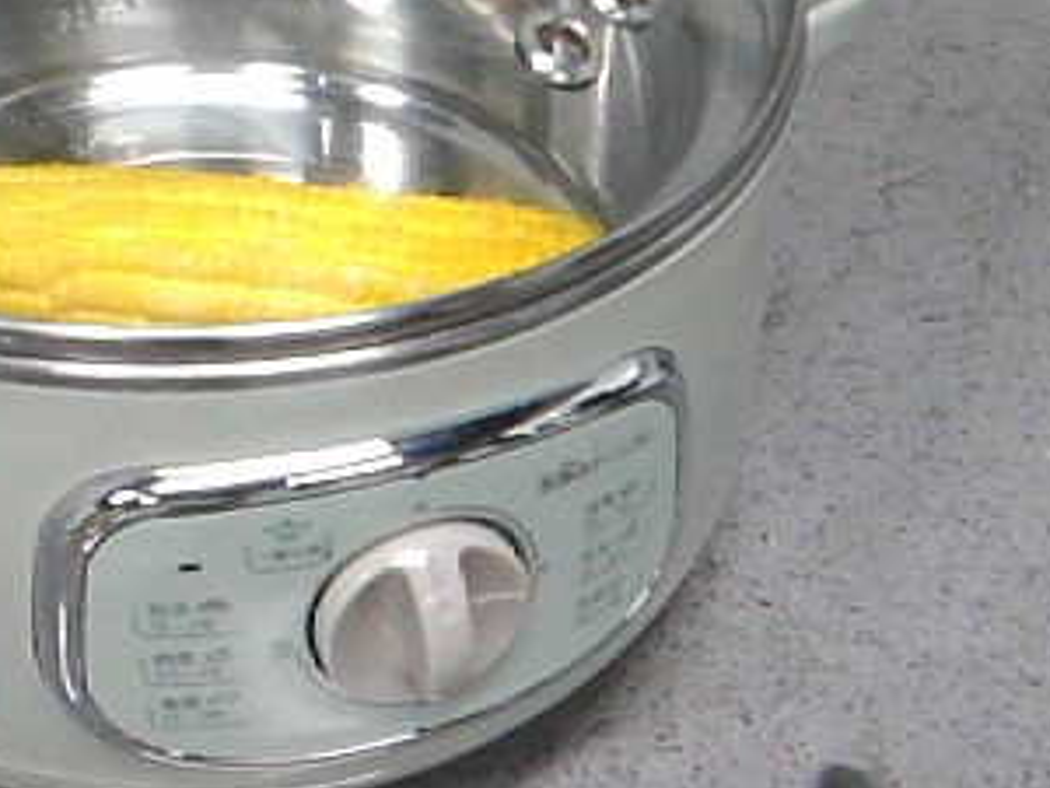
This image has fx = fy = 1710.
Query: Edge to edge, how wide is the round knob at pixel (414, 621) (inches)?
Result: 1.5 in
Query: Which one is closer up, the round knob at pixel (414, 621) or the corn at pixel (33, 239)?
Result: the round knob
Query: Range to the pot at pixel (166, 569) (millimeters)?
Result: 275 mm
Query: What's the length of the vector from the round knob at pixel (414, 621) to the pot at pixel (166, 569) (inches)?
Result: 1.6 in
